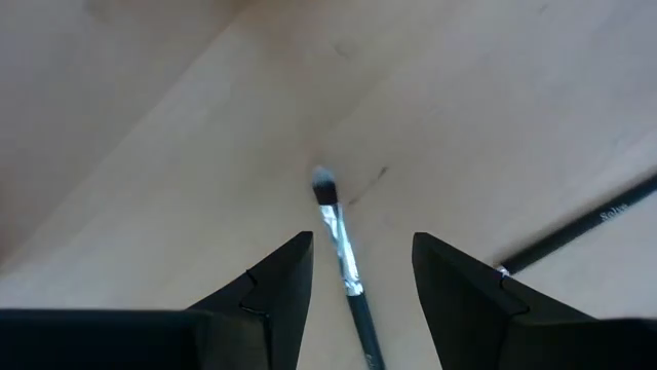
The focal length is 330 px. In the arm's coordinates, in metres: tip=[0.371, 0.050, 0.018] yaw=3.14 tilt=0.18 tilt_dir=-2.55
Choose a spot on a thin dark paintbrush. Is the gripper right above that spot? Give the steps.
Thin dark paintbrush: pixel (341, 252)
Where the gripper would land: (348, 221)
Error right in the picture ~ -0.003 m
Error up in the picture ~ -0.012 m
Picture right, in the arm's axes = (cos(yaw), sin(yaw)) = (cos(3.14), sin(3.14)) = (-1.000, 0.002)
Picture up, in the arm's axes = (-sin(yaw), cos(yaw)) = (-0.002, -1.000)
Move = error right * picture right + error up * picture up = -0.003 * (-1.000, 0.002) + (-0.012) * (-0.002, -1.000) = (0.003, 0.012) m
New position = tip + move = (0.371, 0.050) + (0.003, 0.012) = (0.374, 0.062) m
Length of the move = sqrt(0.003**2 + 0.012**2) = 0.012 m
Lined up (within 0.02 m)? 0.012 < 0.02, so yes
